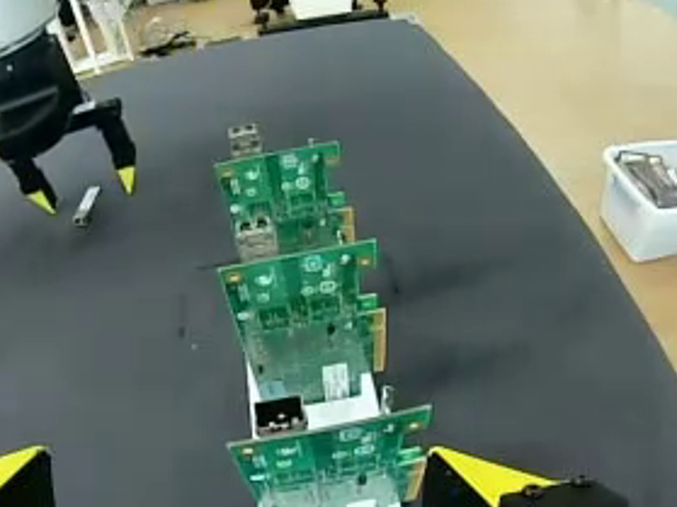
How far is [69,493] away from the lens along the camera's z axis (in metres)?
0.270

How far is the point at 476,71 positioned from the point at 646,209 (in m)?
1.218

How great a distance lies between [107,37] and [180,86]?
75.21 inches

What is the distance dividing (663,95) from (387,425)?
2573 mm

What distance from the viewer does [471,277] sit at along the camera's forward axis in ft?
1.234

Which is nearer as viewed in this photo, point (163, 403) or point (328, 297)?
point (328, 297)

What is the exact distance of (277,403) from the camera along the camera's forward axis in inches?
5.87

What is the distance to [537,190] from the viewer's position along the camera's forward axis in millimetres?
439

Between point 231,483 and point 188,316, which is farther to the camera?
point 188,316

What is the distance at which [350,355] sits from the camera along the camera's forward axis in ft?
0.838

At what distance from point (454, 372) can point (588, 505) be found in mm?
258

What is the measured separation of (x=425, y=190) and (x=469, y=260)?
9.0cm

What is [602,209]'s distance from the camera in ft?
4.788

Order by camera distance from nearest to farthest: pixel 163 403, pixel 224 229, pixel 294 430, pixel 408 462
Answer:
pixel 294 430, pixel 408 462, pixel 163 403, pixel 224 229

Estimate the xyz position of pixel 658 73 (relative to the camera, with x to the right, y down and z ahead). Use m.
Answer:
(1.697, -0.933, 2.177)

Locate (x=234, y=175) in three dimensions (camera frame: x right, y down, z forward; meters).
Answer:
(-0.052, -0.040, 0.254)

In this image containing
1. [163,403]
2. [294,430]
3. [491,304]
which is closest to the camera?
[294,430]

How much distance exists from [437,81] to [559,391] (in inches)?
16.41

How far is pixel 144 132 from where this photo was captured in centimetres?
57.6

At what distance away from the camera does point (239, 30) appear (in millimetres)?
2548

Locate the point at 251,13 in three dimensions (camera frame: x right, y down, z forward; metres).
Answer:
(-0.464, -1.402, 2.724)

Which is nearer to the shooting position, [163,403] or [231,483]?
[231,483]

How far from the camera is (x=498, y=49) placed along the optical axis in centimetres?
236.8
